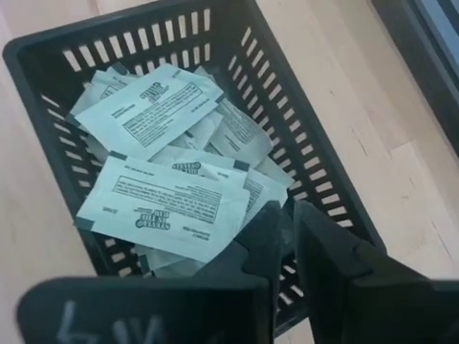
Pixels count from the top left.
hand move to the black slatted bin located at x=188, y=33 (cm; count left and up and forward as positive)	4.5, 6.6, 8.5
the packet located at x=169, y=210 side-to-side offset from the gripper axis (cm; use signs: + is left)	4.7
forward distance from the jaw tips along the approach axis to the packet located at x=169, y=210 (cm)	2.4
